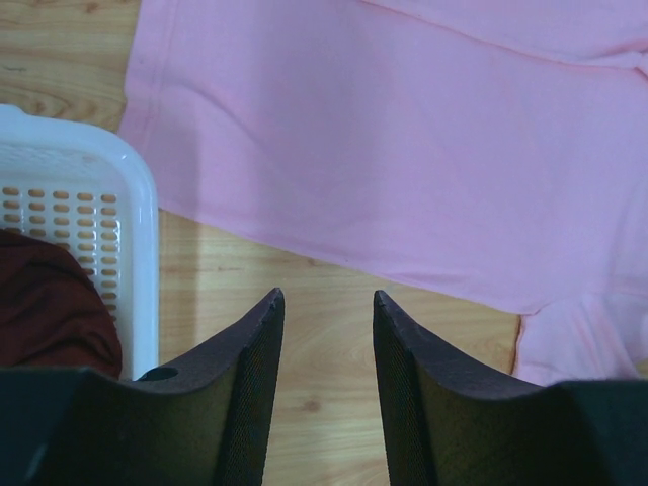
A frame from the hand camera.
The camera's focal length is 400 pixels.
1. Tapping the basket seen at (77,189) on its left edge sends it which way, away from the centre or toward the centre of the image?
toward the centre
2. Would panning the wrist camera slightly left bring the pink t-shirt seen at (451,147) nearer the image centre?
no
